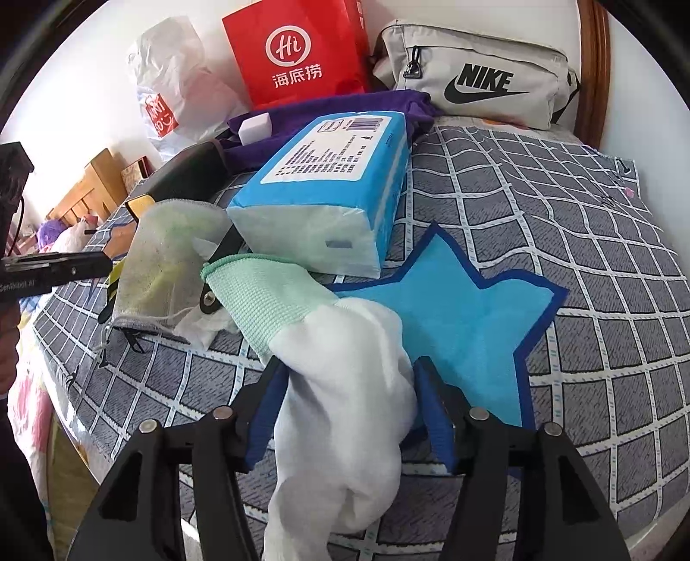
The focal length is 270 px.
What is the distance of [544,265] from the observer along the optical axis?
132 millimetres

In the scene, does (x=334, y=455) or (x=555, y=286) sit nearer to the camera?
(x=334, y=455)

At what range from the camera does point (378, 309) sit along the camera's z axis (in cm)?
11.4

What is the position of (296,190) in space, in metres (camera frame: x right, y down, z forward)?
(-0.029, -0.055, 0.133)

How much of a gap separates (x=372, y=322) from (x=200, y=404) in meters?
0.11

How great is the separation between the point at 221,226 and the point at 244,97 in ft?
1.43

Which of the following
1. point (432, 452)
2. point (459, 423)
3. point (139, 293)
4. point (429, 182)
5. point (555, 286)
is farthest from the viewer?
point (429, 182)

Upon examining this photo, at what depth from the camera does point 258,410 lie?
75 mm

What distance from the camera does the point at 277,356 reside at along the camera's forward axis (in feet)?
0.35

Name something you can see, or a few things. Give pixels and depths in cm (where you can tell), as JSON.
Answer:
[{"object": "blue star", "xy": [453, 311], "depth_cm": 13.2}, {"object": "grey Nike bag", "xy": [474, 78]}, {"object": "green cuff", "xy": [267, 298], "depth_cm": 11.9}, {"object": "white glove", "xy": [345, 389], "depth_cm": 9.5}]

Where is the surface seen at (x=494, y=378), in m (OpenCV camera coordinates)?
(0.066, 0.039, 0.106)

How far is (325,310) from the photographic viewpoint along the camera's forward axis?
0.11 meters

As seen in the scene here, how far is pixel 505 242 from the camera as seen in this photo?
15.0 centimetres

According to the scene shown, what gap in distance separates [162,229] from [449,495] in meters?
0.24

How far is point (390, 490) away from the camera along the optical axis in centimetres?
8.0

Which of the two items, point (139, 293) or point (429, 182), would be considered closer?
point (139, 293)

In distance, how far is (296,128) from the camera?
362mm

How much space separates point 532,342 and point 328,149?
0.17 meters
